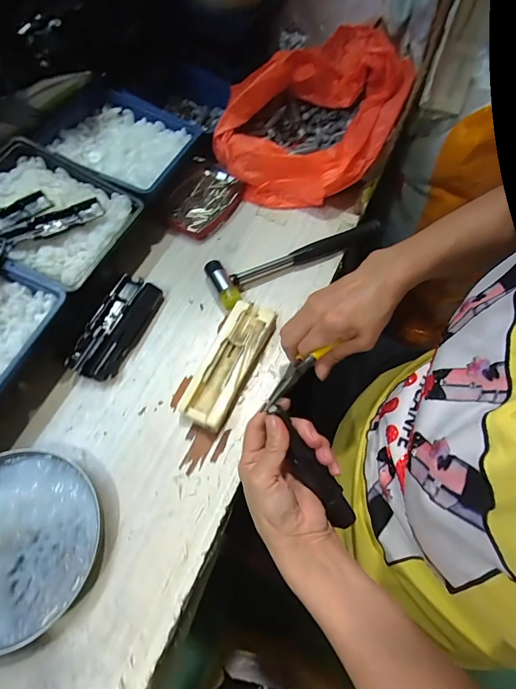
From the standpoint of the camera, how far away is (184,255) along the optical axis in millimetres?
471

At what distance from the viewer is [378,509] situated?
1.158 feet

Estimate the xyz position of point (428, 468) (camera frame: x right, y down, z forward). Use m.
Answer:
(0.107, 0.077, 0.241)

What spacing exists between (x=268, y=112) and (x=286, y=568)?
0.54 meters

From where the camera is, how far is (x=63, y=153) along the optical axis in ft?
1.49

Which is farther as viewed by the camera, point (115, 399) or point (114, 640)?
point (115, 399)

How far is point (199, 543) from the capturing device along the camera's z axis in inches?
12.96

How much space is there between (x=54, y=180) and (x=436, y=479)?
0.48 m

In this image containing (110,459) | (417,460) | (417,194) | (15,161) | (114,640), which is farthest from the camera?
(417,194)

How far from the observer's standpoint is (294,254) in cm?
46.8

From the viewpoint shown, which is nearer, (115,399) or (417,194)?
(115,399)

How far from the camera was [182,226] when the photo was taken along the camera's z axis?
48.7 centimetres

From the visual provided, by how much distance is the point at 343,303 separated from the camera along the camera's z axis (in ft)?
1.08

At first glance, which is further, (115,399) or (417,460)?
(115,399)

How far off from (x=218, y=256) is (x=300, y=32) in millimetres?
347

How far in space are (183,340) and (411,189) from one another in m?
0.45

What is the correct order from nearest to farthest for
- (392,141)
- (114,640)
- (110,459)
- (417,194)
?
(114,640) < (110,459) < (392,141) < (417,194)

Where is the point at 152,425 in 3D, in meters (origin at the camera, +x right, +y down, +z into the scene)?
(-0.103, 0.079, 0.376)

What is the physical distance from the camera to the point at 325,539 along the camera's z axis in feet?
0.96

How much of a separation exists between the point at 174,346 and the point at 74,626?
0.25 meters

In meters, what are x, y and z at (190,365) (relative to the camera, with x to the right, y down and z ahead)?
(-0.071, 0.022, 0.405)

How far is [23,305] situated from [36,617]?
0.27 meters

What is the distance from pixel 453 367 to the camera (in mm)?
277
